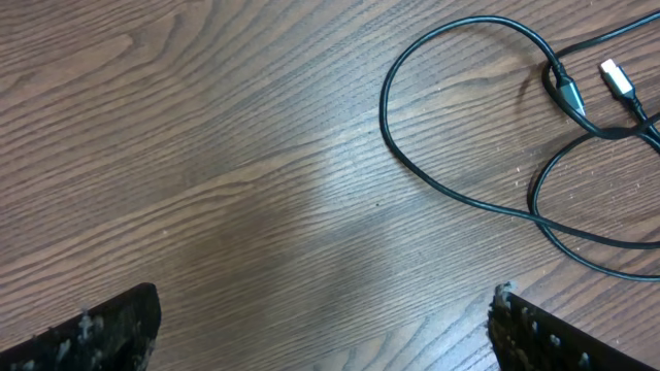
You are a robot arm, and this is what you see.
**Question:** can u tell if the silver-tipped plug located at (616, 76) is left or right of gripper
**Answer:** right

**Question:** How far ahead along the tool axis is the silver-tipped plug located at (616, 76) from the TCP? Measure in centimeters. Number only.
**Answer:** 19.2

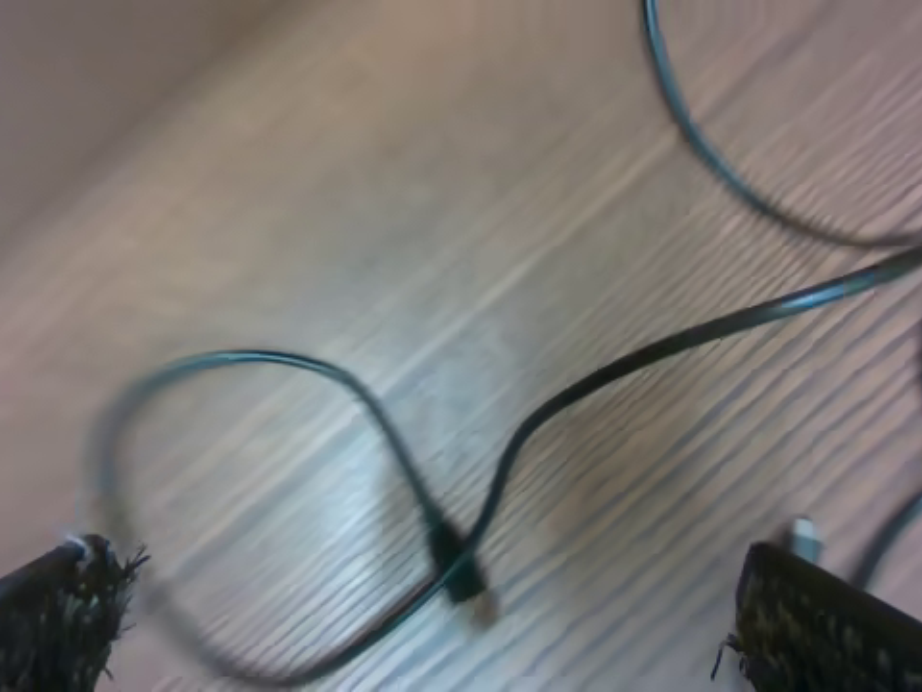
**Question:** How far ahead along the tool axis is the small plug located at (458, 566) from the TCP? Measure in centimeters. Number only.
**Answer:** 10.3

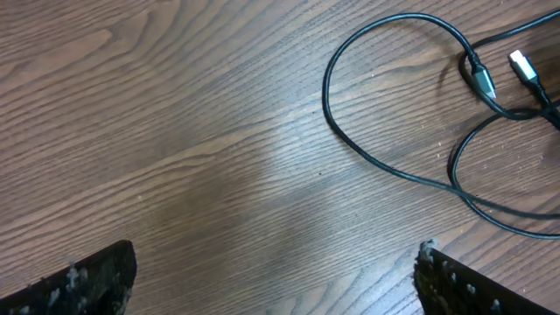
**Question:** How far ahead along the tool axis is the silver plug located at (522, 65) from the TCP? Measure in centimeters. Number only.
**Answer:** 19.2

